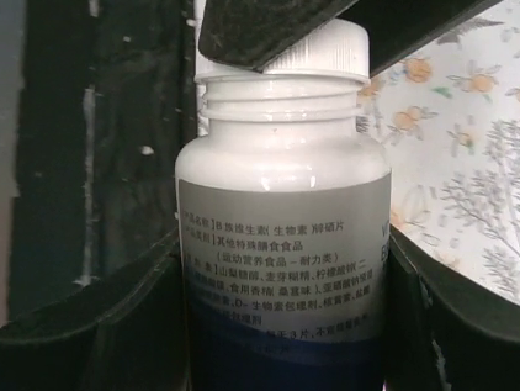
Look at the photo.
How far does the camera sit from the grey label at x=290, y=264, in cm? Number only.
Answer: 9.5
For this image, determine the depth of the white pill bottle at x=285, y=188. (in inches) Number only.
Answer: 3.6
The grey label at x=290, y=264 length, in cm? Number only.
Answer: 4.4
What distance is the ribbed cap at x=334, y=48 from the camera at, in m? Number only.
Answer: 0.096
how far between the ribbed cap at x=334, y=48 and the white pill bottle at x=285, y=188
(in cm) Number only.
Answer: 2.9
